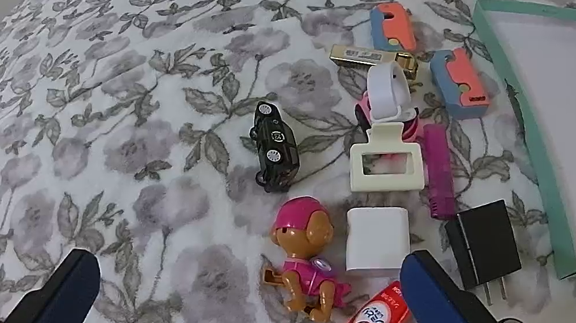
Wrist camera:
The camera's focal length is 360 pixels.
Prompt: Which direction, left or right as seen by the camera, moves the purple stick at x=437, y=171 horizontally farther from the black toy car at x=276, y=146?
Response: right

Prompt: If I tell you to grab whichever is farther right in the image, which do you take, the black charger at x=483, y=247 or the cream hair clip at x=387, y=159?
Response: the black charger

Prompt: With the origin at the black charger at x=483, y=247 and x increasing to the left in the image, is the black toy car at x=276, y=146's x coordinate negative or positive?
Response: positive

